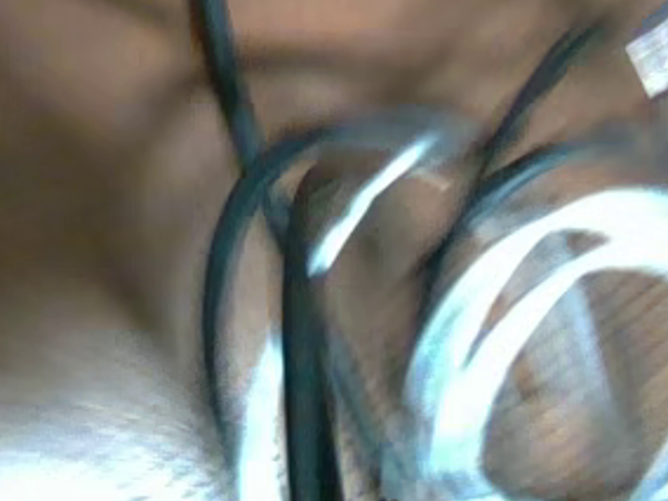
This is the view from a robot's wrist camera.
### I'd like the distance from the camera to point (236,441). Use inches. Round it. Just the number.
6

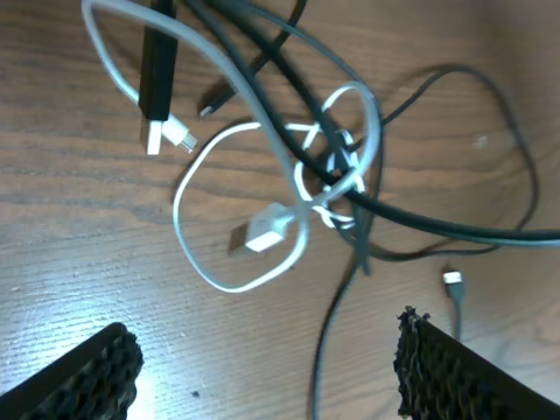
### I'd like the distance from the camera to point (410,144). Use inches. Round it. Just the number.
12

